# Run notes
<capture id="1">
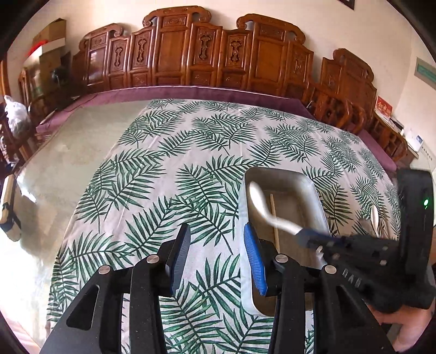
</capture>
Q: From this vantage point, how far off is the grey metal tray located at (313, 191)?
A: 24.1 cm
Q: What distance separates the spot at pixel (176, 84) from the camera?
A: 103.6 cm
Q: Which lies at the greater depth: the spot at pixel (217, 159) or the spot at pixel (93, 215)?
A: the spot at pixel (217, 159)
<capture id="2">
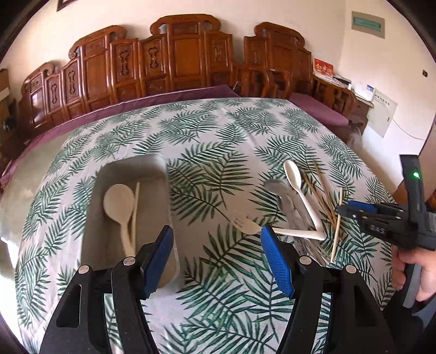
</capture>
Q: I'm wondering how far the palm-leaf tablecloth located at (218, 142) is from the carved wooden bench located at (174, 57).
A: 101.6 cm
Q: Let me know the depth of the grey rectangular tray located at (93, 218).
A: 18.4 cm
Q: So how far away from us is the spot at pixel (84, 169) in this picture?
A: 31.2 cm
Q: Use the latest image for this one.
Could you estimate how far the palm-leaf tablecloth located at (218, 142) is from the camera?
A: 38.1 cm
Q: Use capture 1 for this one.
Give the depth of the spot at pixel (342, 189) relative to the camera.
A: 32.3 cm
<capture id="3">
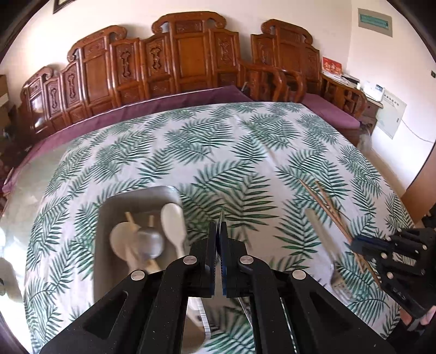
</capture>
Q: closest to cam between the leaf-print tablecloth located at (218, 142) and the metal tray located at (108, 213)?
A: the metal tray
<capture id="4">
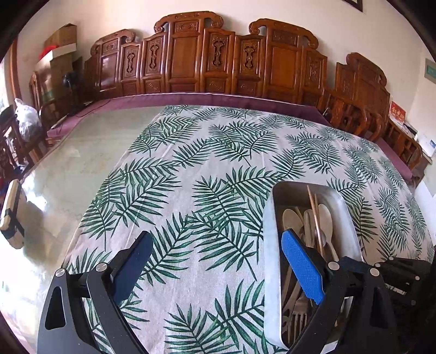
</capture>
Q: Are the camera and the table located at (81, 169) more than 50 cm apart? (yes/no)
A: no
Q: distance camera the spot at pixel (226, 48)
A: 86.4 cm
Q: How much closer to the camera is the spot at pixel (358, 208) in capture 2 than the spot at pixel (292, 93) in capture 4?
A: 79.7 cm
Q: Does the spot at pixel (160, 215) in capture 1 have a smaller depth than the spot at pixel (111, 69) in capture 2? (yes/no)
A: yes
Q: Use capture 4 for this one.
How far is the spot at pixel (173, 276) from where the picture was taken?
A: 17.3 cm
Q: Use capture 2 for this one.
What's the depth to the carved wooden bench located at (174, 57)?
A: 90.9 cm
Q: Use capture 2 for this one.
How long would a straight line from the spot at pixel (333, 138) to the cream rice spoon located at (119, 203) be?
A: 61.2 cm
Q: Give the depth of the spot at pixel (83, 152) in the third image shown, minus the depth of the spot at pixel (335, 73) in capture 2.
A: -79.0 cm
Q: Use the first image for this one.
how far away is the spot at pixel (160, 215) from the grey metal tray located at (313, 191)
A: 24.5 cm
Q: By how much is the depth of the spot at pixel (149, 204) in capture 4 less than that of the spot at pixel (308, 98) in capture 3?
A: 74.3 cm
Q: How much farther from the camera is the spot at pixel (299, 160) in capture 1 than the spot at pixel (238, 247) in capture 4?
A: 16.4 cm
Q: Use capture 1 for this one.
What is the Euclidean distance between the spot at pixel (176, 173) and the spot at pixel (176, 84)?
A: 104.5 cm
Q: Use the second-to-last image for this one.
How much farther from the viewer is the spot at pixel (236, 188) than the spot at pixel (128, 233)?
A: 8.9 cm
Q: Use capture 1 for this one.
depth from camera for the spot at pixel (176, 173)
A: 30.2 cm
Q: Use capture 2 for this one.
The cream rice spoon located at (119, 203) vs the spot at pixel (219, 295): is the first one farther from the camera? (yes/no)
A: yes
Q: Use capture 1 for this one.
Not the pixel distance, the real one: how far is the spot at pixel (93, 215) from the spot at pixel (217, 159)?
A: 25.9 cm
